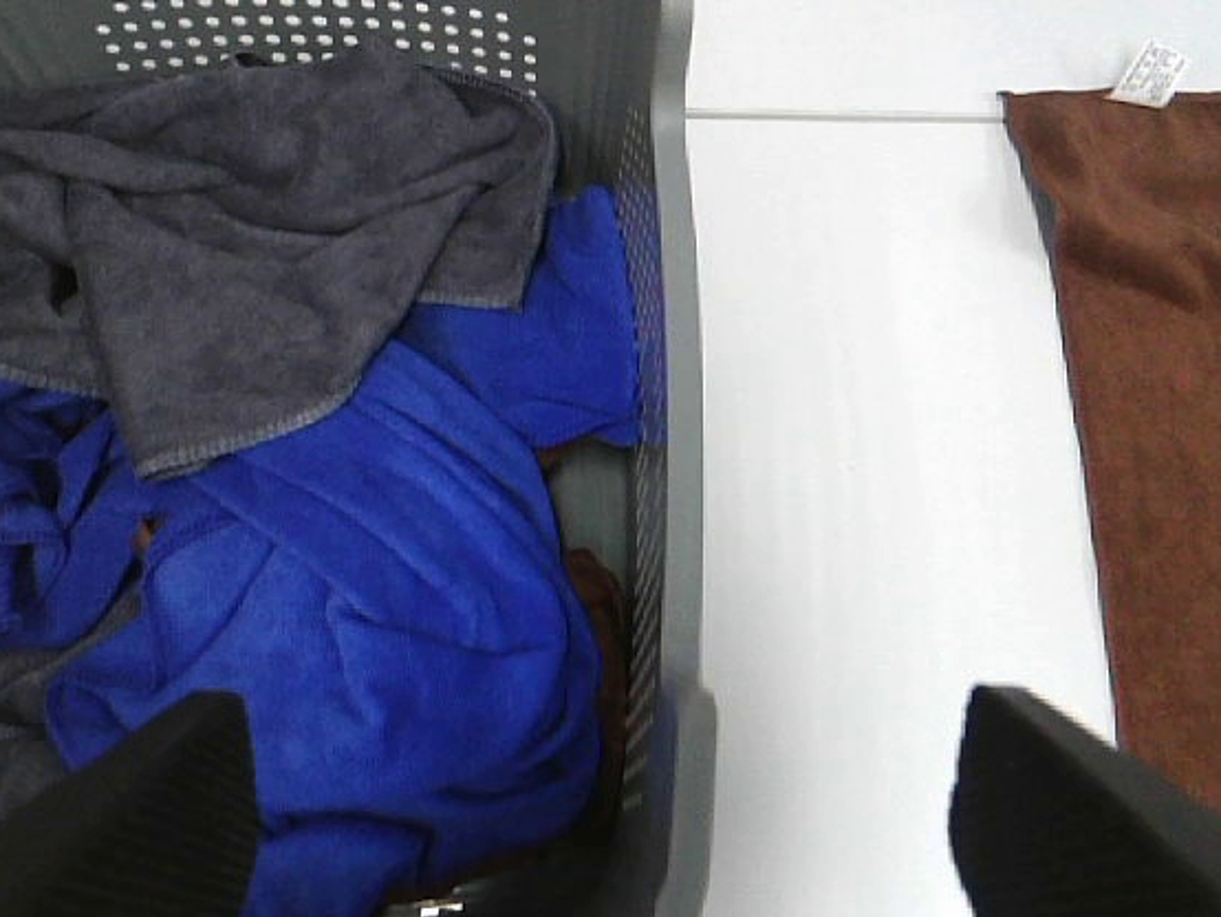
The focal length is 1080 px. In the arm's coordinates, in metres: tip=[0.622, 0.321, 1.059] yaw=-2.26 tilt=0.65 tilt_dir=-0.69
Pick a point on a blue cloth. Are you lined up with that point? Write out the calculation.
Blue cloth: pixel (355, 574)
Going straight down, the gripper lands at: (580, 792)
Error right in the image ≈ -0.078 m
Error up in the image ≈ 0.070 m
Image right, in the arm's axes = (cos(yaw), sin(yaw)) = (cos(-2.26), sin(-2.26)) = (-0.636, -0.772)
Image up, in the arm's axes = (-sin(yaw), cos(yaw)) = (0.772, -0.636)
Move = error right × image right + error up × image up = -0.078 × (-0.636, -0.772) + 0.070 × (0.772, -0.636) = (0.104, 0.016) m
Goal = tip + move = (0.622, 0.321) + (0.104, 0.016) = (0.726, 0.337) m
Length of the move = √(0.104² + 0.016²) = 0.105 m
Lined up (within 0.02 m)? 0.105 ≥ 0.02, so no
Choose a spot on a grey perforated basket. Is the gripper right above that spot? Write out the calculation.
Grey perforated basket: pixel (604, 60)
Going straight down, the gripper lands at: (580, 792)
Error right in the image ≈ 0.004 m
Error up in the image ≈ 0.256 m
Image right, in the arm's axes = (cos(yaw), sin(yaw)) = (cos(-2.26), sin(-2.26)) = (-0.636, -0.772)
Image up, in the arm's axes = (-sin(yaw), cos(yaw)) = (0.772, -0.636)
Move = error right × image right + error up × image up = 0.004 × (-0.636, -0.772) + 0.256 × (0.772, -0.636) = (0.195, -0.166) m
Goal = tip + move = (0.622, 0.321) + (0.195, -0.166) = (0.817, 0.155) m
Length of the move = √(0.195² + (-0.166)²) = 0.256 m
Lined up (within 0.02 m)? 0.256 ≥ 0.02, so no
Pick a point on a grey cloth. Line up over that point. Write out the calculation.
Grey cloth: pixel (219, 236)
Going straight down, the gripper lands at: (580, 792)
Error right in the image ≈ -0.147 m
Error up in the image ≈ 0.210 m
Image right, in the arm's axes = (cos(yaw), sin(yaw)) = (cos(-2.26), sin(-2.26)) = (-0.636, -0.772)
Image up, in the arm's axes = (-sin(yaw), cos(yaw)) = (0.772, -0.636)
Move = error right × image right + error up × image up = -0.147 × (-0.636, -0.772) + 0.210 × (0.772, -0.636) = (0.256, -0.020) m
Goal = tip + move = (0.622, 0.321) + (0.256, -0.020) = (0.878, 0.301) m
Length of the move = √(0.256² + (-0.020)²) = 0.257 m
Lined up before moving (within 0.02 m)? 0.257 ≥ 0.02, so no
